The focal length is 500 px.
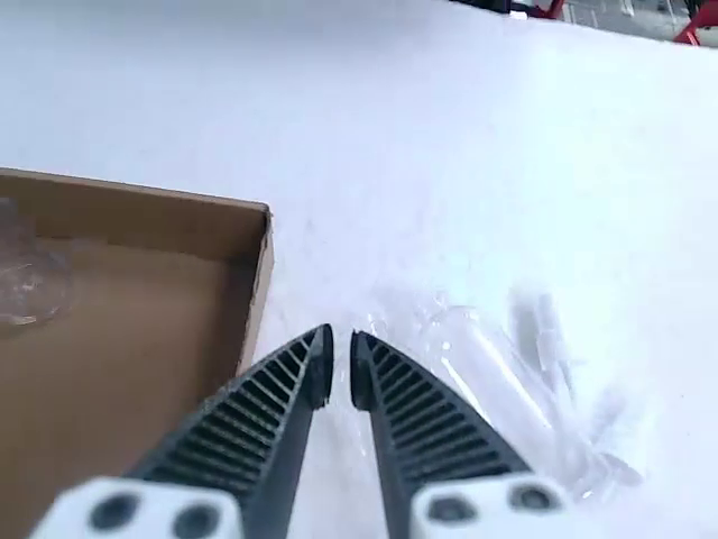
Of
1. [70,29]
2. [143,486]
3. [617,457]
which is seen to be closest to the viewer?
[143,486]

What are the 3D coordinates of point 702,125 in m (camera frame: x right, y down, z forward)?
(0.245, -0.106, 0.370)

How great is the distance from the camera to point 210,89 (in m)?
0.34

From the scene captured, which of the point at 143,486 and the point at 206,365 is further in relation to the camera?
the point at 206,365

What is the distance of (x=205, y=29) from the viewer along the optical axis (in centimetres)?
37.1

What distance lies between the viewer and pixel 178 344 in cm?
25.7

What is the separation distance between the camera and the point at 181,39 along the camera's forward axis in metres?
0.36

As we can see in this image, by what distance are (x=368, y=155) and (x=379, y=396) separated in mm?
247

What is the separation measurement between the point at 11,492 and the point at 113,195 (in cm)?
13.9

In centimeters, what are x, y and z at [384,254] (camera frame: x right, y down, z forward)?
(0.9, -0.9, 29.6)

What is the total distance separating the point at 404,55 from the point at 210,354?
0.854 feet

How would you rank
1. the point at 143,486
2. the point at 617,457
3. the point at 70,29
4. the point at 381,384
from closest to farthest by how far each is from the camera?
the point at 143,486 → the point at 381,384 → the point at 617,457 → the point at 70,29

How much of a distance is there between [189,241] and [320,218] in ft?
0.26

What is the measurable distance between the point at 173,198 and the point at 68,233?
0.08m

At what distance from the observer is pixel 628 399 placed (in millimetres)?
268

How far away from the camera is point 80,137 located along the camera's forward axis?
0.32 metres

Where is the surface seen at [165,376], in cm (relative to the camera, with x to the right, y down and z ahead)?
(-10.0, 5.3, 25.0)

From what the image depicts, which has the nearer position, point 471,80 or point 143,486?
point 143,486

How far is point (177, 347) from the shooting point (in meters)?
0.26

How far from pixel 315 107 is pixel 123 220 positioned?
15.6cm

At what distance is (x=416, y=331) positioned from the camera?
27.5 cm

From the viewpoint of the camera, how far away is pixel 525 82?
0.38 meters

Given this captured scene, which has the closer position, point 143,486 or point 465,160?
point 143,486
